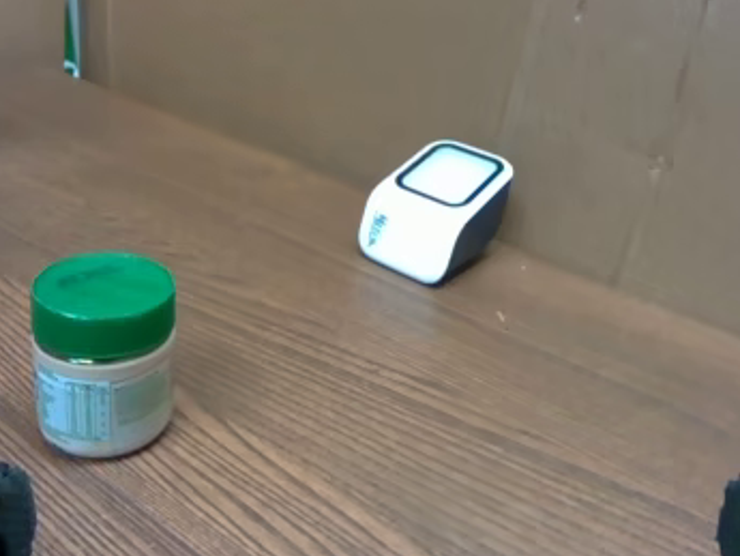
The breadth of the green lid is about 6.2 cm.
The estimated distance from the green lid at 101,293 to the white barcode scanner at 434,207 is 29.9 cm.
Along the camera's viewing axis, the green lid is 33.0 cm out.
